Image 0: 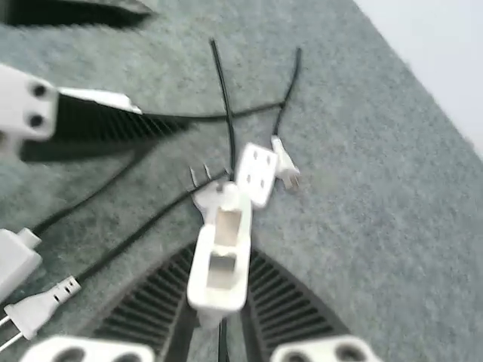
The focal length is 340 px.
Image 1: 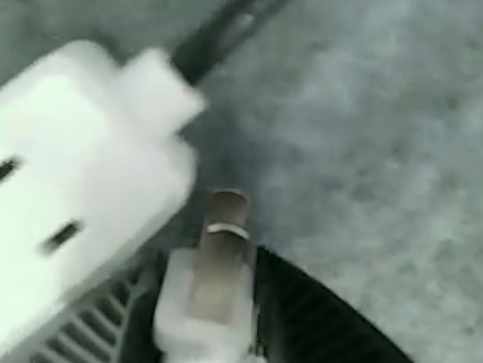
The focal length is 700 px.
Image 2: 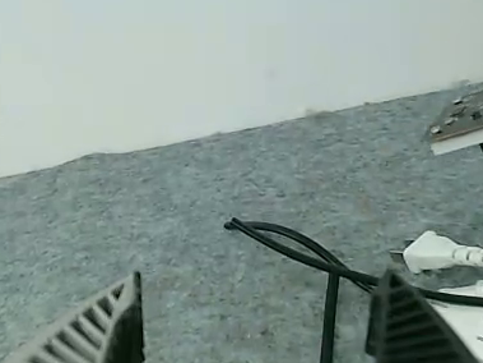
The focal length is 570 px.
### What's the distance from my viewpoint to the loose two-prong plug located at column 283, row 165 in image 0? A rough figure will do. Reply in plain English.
Roughly 30 cm.

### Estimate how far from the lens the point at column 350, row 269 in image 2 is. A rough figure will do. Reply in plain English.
It's roughly 31 cm from the lens.

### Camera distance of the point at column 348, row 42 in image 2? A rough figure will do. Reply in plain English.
43 cm from the camera.

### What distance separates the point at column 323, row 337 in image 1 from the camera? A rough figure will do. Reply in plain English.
Approximately 10 cm.

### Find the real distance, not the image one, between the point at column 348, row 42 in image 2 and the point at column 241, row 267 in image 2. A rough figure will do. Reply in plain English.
Around 20 cm.

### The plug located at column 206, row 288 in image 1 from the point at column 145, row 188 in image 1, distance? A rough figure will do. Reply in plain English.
2 cm or so.

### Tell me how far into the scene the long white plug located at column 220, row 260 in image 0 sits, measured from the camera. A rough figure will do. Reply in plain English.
It's about 10 cm away.

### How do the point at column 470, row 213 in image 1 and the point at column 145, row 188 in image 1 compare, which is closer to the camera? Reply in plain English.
The closer one is the point at column 145, row 188 in image 1.

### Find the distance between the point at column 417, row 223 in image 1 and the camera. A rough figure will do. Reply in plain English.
Roughly 13 cm from the viewpoint.

